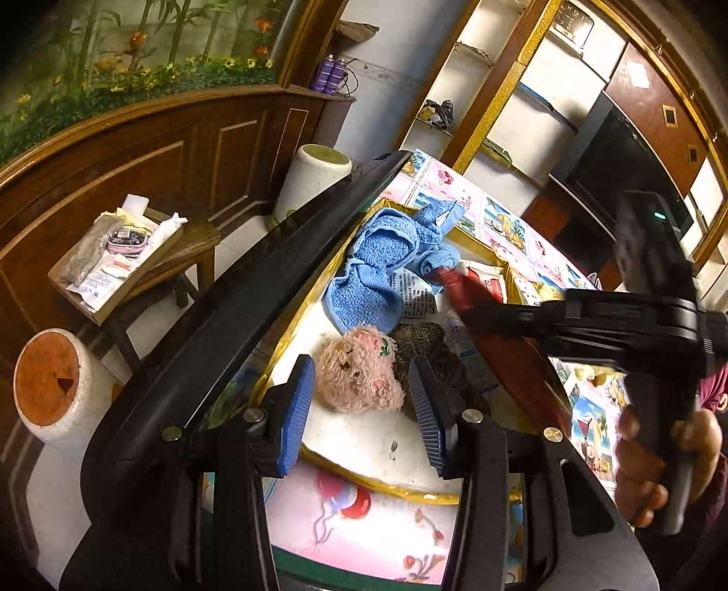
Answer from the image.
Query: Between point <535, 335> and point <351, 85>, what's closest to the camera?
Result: Point <535, 335>.
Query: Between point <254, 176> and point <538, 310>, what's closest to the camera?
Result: Point <538, 310>.
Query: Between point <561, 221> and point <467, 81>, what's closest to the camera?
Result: Point <467, 81>.
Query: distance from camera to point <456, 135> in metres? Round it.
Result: Somewhere near 1.3 m.
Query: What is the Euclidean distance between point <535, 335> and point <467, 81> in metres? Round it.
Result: The distance is about 1.7 m.
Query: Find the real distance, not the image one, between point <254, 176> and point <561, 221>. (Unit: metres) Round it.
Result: Just about 1.9 m.
